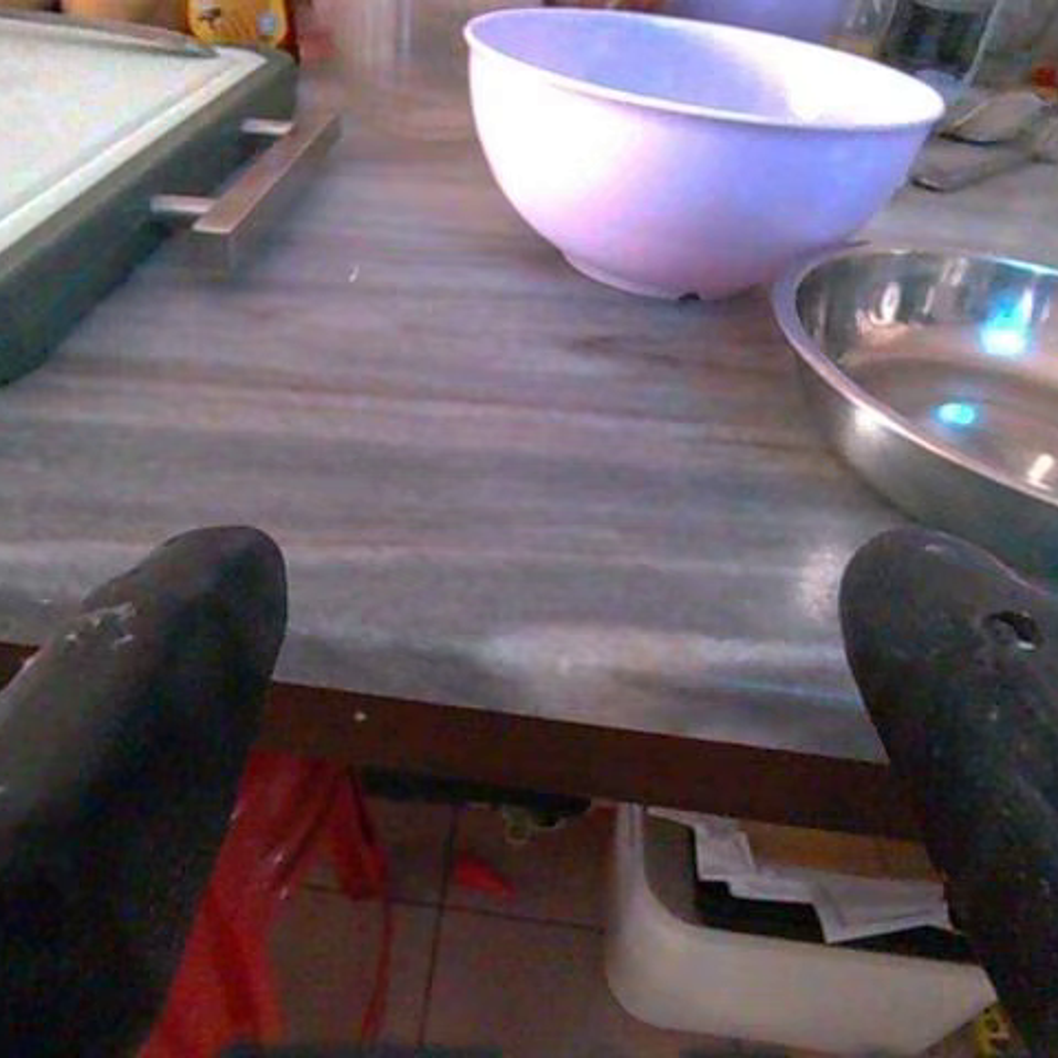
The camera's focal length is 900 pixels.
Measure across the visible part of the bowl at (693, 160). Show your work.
Physical span: about 11.3 cm
Endpoints: (480, 130), (892, 189)
Span in pixels = sqrt((892 - 480)^2 + (189 - 130)^2) = 416 px
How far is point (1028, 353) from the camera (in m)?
0.25
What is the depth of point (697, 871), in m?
0.67
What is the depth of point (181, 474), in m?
0.19
